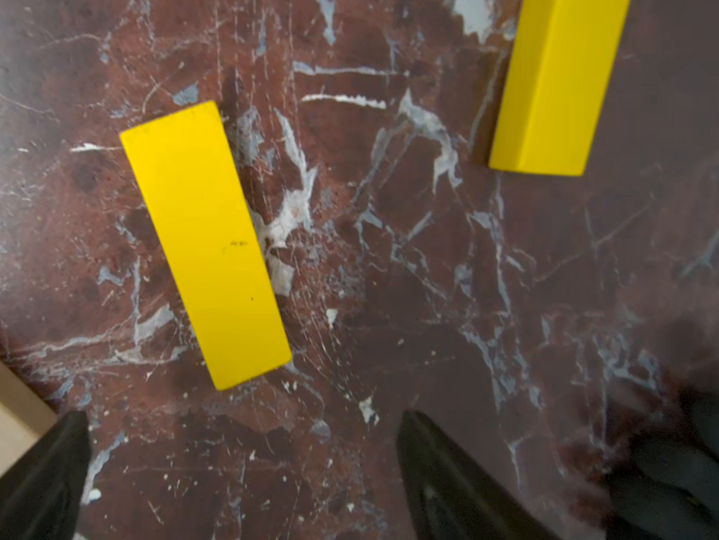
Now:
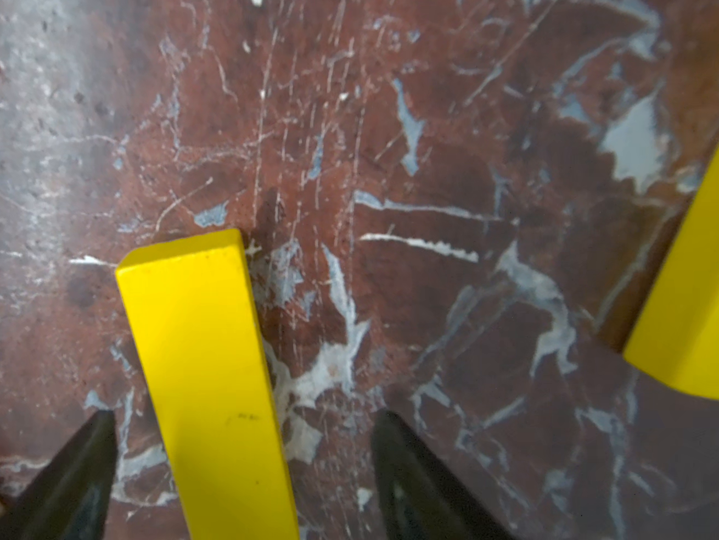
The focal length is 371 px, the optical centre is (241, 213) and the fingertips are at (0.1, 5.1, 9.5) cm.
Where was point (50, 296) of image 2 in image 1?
[58, 185]
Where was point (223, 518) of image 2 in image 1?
[229, 337]
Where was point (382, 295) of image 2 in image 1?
[323, 144]
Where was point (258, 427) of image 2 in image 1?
[247, 251]
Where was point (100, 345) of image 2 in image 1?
[106, 223]
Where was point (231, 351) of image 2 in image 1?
[219, 189]
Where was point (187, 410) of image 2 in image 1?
[191, 245]
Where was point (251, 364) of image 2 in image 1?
[236, 196]
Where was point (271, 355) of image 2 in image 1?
[248, 204]
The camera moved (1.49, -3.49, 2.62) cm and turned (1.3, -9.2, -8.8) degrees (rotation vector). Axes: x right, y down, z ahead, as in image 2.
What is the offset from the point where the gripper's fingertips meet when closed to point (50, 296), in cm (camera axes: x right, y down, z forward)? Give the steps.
In image 1: (58, 185)
Lens distortion: small
Without the rotation = (58, 185) rotated by (-1.3, 9.2, 8.8) degrees = (133, 173)
Shift in y = 173 - 296 = -123 px
Pixels from centre = 173 - 213 = -40 px
Depth = (focal length × move down - pixels from centre × move ahead) / shift = (371 × (-3.49) - (-40) × 2.62) / (-123) = (-1294.79 - (-104.8)) / (-123) = -1189.99 / (-123) = 9.7 cm
Right of the camera ≈ -5.0 cm
Down from the camera ≈ 2.0 cm
Offset = (right, down, depth) - fingertips = (-5.0, 2.0, 9.7) - (0.1, 5.1, 9.5) = (-5.1, -3.1, 0.2) cm
Between the fingers? no
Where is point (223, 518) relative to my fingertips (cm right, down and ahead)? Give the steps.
In image 1: (229, 337)
Lens distortion: small
Without the rotation = (229, 337) rotated by (-1.3, 9.2, 8.8) degrees = (269, 348)
Shift in y = 348 - 518 = -170 px
Pixels from centre = 348 - 213 = 135 px
Depth = (focal length × move down - pixels from centre × move ahead) / shift = (371 × (-3.49) - 135 × 2.62) / (-170) = (-1294.79 - 353.7) / (-170) = -1648.49 / (-170) = 9.7 cm
Right of the camera ≈ -0.5 cm
Down from the camera ≈ 7.4 cm
Offset = (right, down, depth) - fingertips = (-0.5, 7.4, 9.7) - (0.1, 5.1, 9.5) = (-0.6, 2.3, 0.2) cm
Between the fingers? no
